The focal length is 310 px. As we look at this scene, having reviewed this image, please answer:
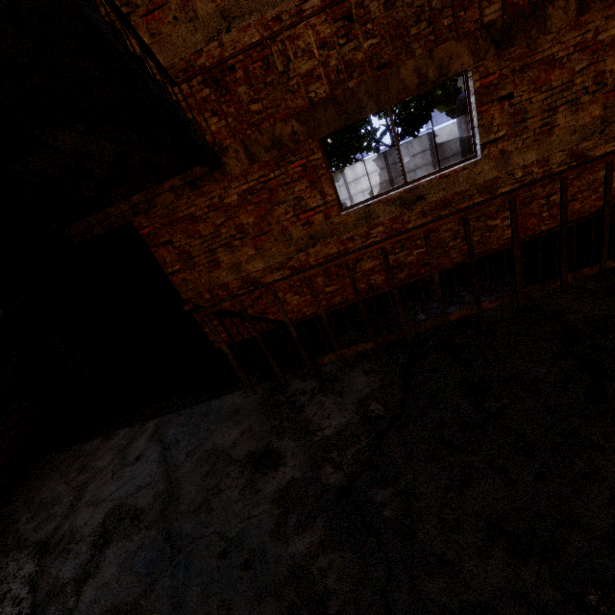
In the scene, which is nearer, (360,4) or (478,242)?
(360,4)

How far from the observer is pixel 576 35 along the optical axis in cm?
467

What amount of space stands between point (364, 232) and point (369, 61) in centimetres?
264

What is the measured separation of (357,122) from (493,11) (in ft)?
63.7

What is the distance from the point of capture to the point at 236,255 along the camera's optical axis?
6129 mm

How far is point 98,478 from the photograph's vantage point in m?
2.30

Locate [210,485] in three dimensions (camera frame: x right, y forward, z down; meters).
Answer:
(-0.58, 1.86, 1.08)

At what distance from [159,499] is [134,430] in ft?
3.08

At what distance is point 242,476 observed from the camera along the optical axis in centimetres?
183

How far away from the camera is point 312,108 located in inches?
144

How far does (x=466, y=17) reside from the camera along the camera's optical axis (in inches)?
179

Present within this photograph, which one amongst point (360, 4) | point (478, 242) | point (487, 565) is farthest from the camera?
point (478, 242)

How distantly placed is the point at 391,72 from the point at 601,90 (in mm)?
4181

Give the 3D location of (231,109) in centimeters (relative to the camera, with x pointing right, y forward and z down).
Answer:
(-124, 498, -322)

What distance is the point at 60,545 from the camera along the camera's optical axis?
1.91m

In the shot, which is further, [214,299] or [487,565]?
[214,299]

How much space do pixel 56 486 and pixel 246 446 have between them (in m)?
1.69

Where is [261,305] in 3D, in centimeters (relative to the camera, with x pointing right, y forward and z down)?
(-99, 667, -5)

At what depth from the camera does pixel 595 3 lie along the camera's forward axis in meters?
3.29

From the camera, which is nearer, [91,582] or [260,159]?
[91,582]

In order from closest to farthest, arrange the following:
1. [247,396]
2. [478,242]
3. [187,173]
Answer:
1. [247,396]
2. [187,173]
3. [478,242]

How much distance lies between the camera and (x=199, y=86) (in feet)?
15.9

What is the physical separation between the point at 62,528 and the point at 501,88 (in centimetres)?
747
